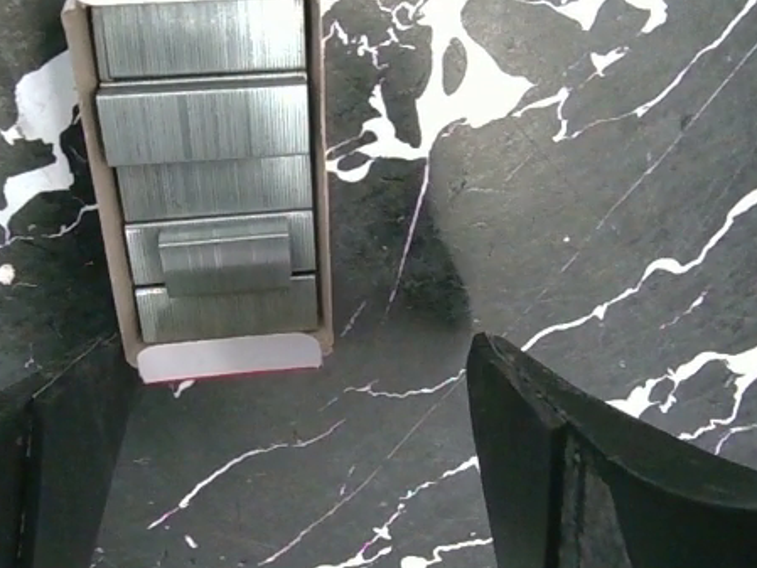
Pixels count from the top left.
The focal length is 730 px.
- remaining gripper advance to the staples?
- 1.4 centimetres
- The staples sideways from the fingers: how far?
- 1.4 centimetres to the left
